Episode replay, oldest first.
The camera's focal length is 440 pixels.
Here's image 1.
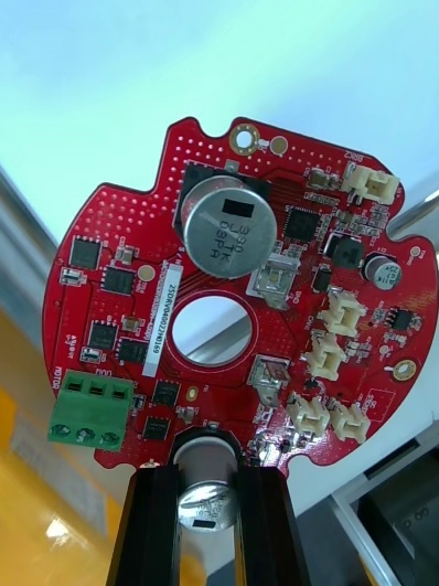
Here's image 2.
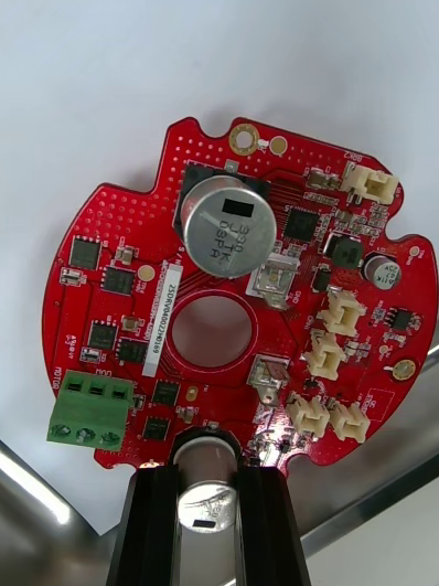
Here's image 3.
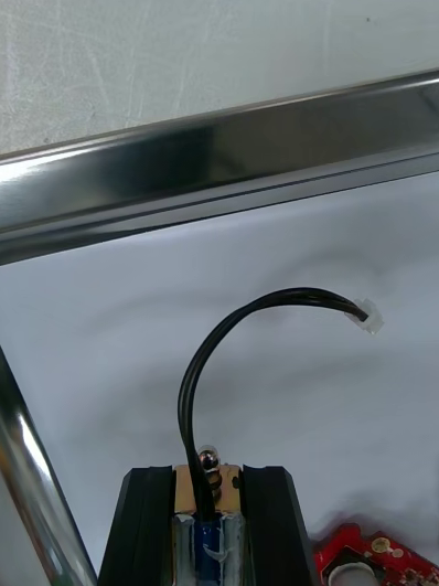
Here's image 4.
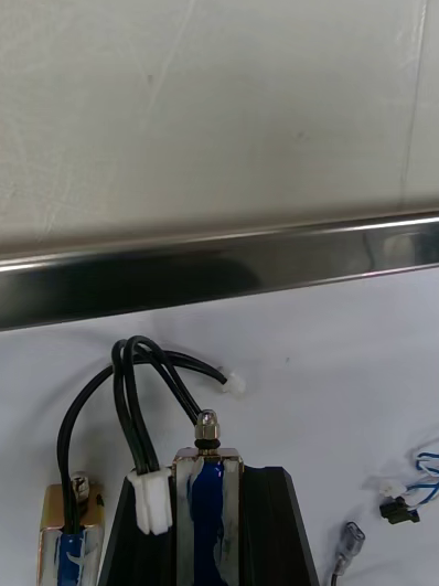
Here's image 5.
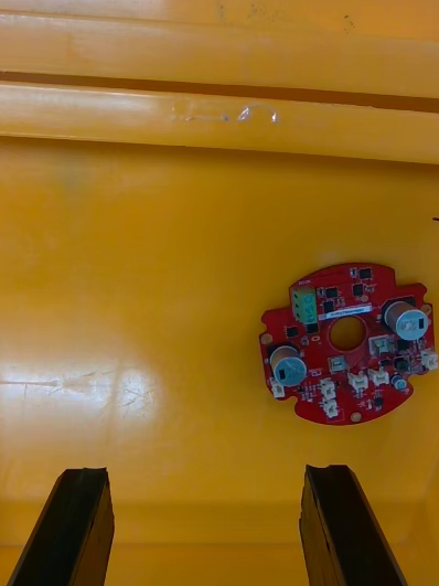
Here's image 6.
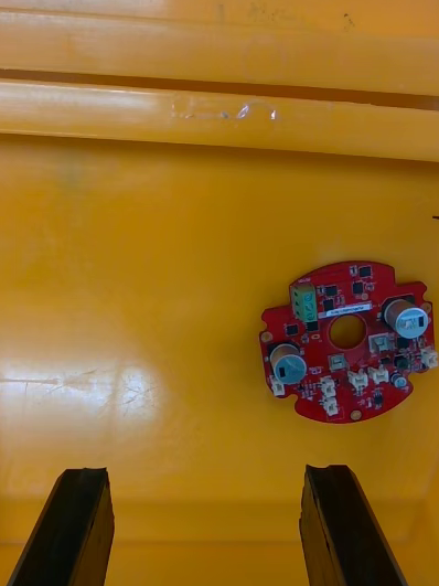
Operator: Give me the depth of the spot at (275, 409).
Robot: 26.0 cm
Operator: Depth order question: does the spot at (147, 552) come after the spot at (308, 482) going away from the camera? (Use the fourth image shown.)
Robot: No
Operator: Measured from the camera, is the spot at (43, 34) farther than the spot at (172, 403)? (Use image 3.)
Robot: No
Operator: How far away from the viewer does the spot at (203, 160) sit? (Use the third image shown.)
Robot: 7.3 cm
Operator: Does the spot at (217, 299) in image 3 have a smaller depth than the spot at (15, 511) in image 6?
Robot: Yes
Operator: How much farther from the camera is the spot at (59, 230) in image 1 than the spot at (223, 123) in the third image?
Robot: 11.7 cm
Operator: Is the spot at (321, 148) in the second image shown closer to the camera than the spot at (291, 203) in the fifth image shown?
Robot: Yes
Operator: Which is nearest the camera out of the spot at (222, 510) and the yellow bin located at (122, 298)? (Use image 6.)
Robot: The yellow bin located at (122, 298)
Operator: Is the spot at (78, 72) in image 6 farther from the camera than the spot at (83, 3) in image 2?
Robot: Yes
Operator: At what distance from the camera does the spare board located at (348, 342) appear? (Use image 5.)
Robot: 23.5 cm
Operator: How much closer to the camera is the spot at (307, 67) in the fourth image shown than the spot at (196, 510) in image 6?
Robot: 19.5 cm
